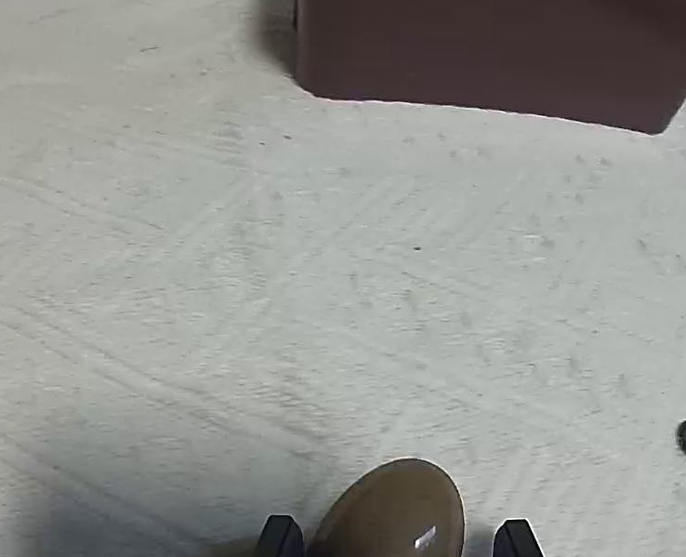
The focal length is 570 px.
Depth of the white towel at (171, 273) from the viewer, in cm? About 16.1 cm.
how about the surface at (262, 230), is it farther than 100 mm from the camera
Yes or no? Yes
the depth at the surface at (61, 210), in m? Approximately 0.173 m.
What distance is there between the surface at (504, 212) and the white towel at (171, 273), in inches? I'd say 4.3 in.
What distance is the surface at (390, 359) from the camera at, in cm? Close to 15.0 cm.
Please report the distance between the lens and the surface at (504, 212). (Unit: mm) About 190 mm.
